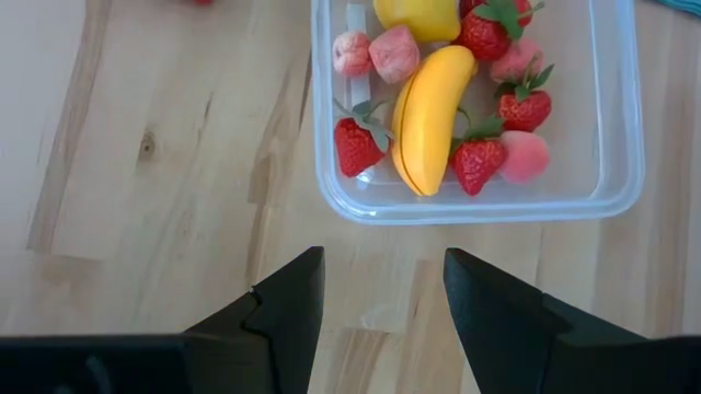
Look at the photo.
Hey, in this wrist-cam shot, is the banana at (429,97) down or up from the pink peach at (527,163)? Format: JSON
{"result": "up"}
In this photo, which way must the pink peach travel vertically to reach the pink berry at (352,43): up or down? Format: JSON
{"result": "up"}
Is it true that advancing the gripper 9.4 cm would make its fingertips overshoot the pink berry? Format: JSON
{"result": false}
